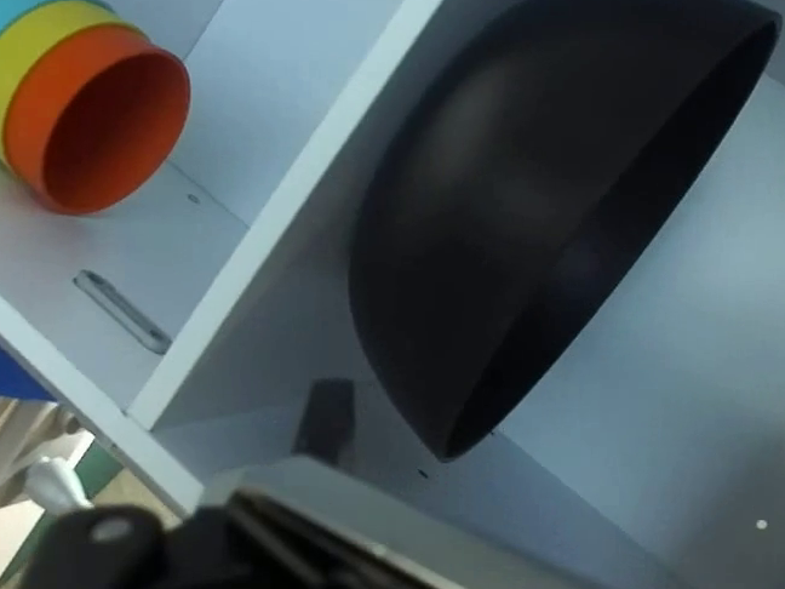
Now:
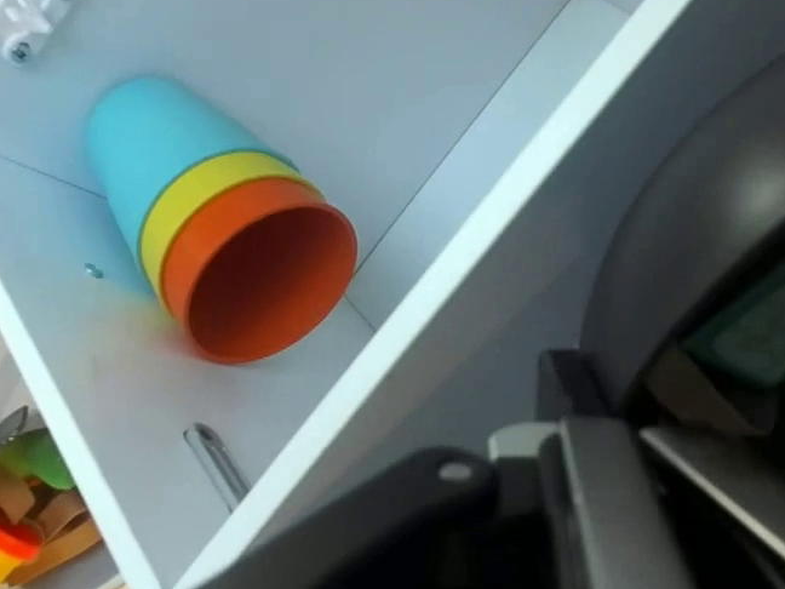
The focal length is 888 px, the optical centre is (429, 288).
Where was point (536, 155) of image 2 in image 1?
[417, 1]
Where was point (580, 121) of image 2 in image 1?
out of view
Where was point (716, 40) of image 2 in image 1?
out of view
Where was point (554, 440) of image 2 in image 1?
on the gripper
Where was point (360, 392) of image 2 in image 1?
[285, 216]
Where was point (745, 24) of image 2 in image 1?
out of view
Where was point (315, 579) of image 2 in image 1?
on the gripper
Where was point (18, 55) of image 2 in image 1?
out of view
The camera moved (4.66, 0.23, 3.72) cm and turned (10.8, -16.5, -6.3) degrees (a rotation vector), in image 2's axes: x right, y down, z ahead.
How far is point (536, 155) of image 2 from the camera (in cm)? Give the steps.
Match in image 1: (417, 1)
Lens distortion: small
Without the rotation = (417, 1) rotated by (-10.8, 16.5, 6.3) degrees = (697, 184)
Parallax in x = 697 - 536 = 161 px
Pixels from centre = 697 - 429 = 268 px
Depth = (focal length * move right - pixels from centre * move ahead) / parallax = (888 * 4.66 - 268 * 3.72) / 161 = (4138.08 - 996.96) / 161 = 3141.12 / 161 = 19.5 cm
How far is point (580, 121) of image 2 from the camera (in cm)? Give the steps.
Match in image 1: out of view, so can't triangulate
Depth ~ 18.9 cm
